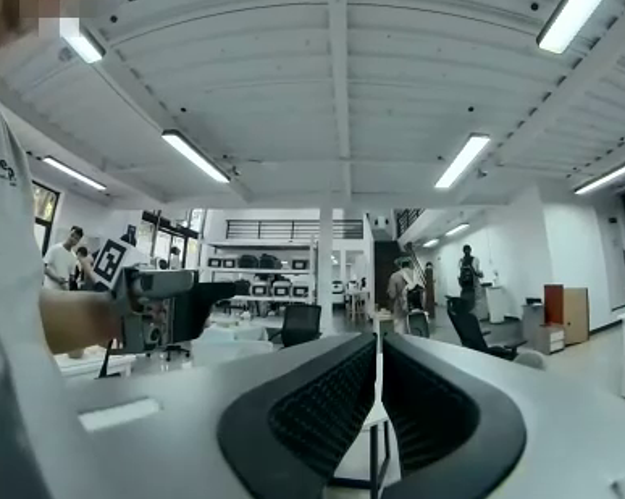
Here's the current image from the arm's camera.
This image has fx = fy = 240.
Is the point at [380, 201] nearer the camera than the point at [336, 89], or is it the reverse? -> Closer: the point at [336, 89]
Give me the range from the camera to the point at [215, 36]. -> 1.45 meters.
is the point at [225, 12] more distant from the lens than the point at [551, 335]
Answer yes or no. -> no
